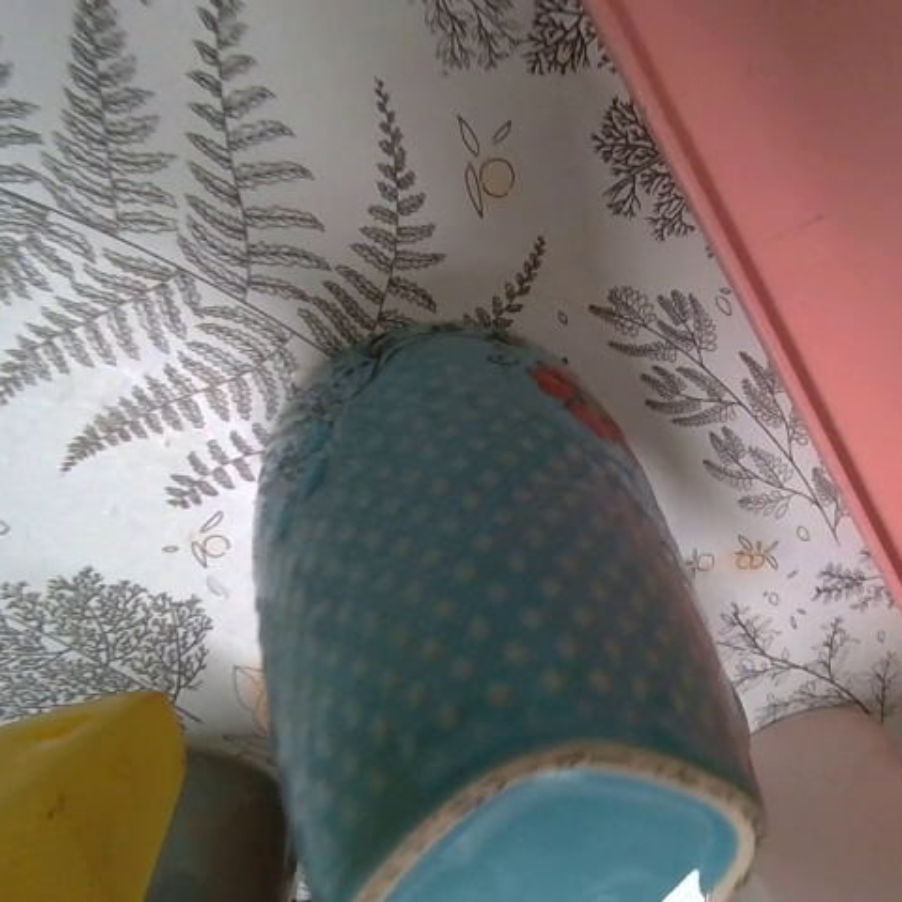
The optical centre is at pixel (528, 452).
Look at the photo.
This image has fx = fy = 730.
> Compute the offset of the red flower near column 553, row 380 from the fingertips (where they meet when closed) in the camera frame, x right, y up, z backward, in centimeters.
(0.3, 4.8, -4.8)
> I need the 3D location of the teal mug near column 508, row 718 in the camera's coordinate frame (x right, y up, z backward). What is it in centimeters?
(-0.2, -2.9, -7.9)
